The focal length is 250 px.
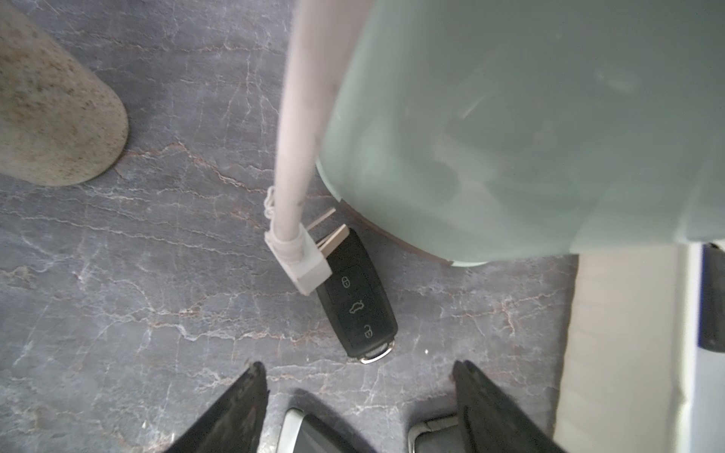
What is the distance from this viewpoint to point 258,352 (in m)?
0.141

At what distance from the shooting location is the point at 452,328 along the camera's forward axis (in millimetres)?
157

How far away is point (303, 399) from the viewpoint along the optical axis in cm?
14.1

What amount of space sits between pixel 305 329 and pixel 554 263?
0.555ft

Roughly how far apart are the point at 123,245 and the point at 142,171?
0.041 m

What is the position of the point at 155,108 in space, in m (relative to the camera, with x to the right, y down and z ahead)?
(-0.124, -0.069, 0.154)

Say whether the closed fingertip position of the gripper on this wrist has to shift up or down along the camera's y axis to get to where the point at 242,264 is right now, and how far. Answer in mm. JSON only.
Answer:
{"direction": "up", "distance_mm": 31}

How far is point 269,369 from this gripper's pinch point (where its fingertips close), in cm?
7.1

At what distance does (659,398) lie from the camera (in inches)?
3.88

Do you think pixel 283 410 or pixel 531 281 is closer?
pixel 283 410

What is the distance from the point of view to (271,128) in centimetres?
16.1

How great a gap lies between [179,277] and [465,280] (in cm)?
17.0

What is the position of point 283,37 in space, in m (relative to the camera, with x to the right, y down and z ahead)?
(-0.052, -0.122, 0.172)

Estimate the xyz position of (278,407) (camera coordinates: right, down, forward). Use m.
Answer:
(-0.044, 0.091, 0.138)

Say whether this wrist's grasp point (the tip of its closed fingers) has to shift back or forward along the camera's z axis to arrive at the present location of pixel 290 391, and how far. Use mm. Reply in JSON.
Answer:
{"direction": "forward", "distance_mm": 45}

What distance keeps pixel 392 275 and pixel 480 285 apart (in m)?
0.059

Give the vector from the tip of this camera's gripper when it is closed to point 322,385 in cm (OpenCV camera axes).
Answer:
(-2.1, 3.2, 4.8)

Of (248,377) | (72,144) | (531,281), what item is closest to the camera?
(248,377)

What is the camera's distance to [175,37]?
162 millimetres

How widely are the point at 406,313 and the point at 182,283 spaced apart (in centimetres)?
13.0

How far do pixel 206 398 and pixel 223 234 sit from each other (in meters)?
0.083

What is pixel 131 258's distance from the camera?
14.0cm

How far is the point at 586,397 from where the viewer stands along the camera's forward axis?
128 mm

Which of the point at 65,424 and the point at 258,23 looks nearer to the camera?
the point at 65,424

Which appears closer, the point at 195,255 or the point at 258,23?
the point at 195,255

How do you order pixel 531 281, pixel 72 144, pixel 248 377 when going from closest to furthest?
1. pixel 248 377
2. pixel 72 144
3. pixel 531 281

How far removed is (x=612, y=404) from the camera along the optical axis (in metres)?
0.115
